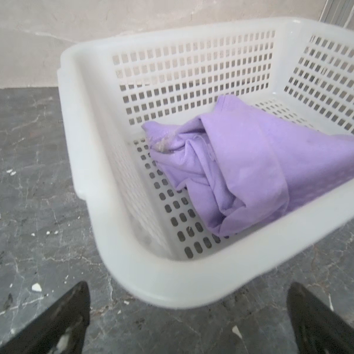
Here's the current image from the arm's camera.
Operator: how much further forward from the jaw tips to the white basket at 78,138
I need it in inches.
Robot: 2.2 in forward.
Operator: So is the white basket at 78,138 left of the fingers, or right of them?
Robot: That's left.
